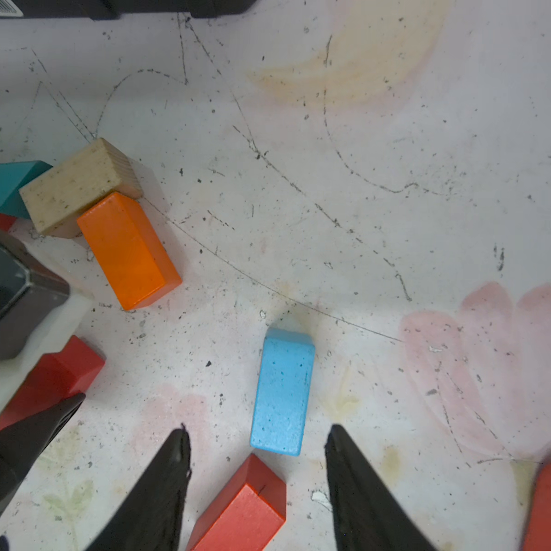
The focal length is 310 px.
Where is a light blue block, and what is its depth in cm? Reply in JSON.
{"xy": [290, 351], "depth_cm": 17.0}
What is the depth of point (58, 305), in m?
0.11
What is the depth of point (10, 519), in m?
0.21
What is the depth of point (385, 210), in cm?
19.4
